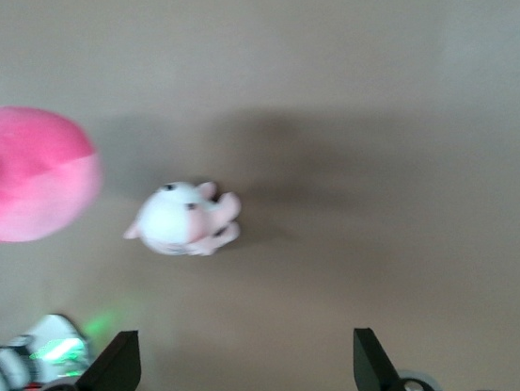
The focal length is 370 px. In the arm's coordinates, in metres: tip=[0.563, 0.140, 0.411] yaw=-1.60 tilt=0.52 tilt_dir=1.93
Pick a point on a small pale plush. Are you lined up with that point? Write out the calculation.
Small pale plush: pixel (180, 220)
Where the gripper would land: (397, 165)
Error right in the picture ≈ -0.278 m
Error up in the picture ≈ -0.078 m
Picture right, in the arm's axes = (cos(yaw), sin(yaw)) = (cos(-1.60), sin(-1.60)) = (-0.029, -1.000)
Picture up, in the arm's axes = (-sin(yaw), cos(yaw)) = (1.000, -0.029)
Move = error right × picture right + error up × picture up = -0.278 × (-0.029, -1.000) + (-0.078) × (1.000, -0.029) = (-0.070, 0.280) m
Target = tip + move = (0.563, 0.140) + (-0.070, 0.280) = (0.493, 0.420) m
Length of the move = √((-0.070)² + 0.280²) = 0.289 m
Lined up (within 0.02 m)? 0.289 ≥ 0.02, so no
